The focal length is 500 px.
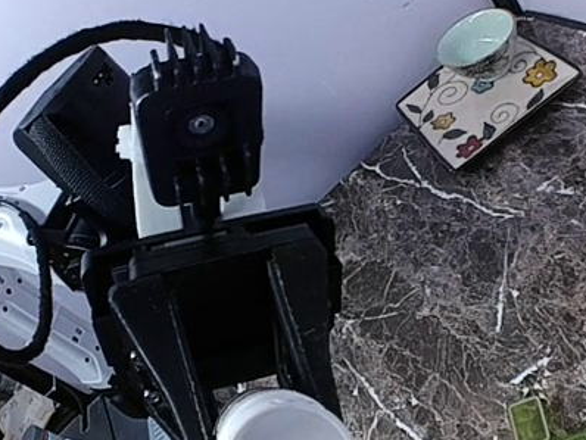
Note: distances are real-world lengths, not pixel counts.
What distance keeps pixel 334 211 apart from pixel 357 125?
0.490 ft

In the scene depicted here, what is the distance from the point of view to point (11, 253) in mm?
317

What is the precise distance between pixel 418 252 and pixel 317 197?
270 mm

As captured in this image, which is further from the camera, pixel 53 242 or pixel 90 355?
pixel 90 355

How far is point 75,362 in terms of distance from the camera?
0.50 metres

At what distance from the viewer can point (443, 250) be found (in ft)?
1.75

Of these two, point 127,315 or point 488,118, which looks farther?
point 488,118

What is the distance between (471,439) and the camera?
0.38 m

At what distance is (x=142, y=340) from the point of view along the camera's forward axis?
5.97 inches

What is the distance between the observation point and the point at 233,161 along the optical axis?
0.502 ft

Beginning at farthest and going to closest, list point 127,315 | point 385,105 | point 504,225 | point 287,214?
point 385,105 > point 504,225 > point 287,214 > point 127,315

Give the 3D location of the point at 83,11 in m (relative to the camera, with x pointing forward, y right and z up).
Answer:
(0.571, -0.265, 0.270)

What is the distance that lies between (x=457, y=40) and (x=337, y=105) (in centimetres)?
20.2

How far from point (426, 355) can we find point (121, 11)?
0.55 m

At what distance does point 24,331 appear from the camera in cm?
46.2

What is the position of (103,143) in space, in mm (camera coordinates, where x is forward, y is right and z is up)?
(219, -87, 36)

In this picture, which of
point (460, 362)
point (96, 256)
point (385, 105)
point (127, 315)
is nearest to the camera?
point (127, 315)

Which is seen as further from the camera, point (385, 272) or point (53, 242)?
point (385, 272)

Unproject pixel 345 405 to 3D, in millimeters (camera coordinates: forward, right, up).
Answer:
(493, 55, -190)

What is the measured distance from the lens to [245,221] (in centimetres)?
19.6

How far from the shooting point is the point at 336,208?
0.71 meters

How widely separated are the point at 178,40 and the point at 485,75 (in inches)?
22.36

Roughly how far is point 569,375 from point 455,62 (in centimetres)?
41.4
